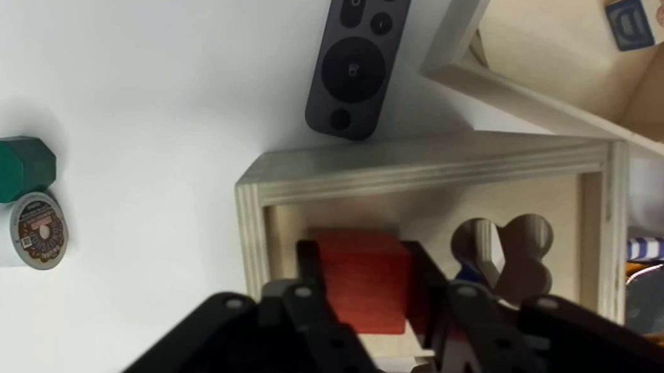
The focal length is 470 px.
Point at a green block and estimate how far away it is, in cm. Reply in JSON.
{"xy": [9, 164], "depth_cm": 27.3}
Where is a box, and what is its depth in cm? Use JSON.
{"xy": [404, 187], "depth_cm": 16.3}
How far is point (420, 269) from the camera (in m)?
0.143
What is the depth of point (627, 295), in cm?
29.2
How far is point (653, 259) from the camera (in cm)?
28.1
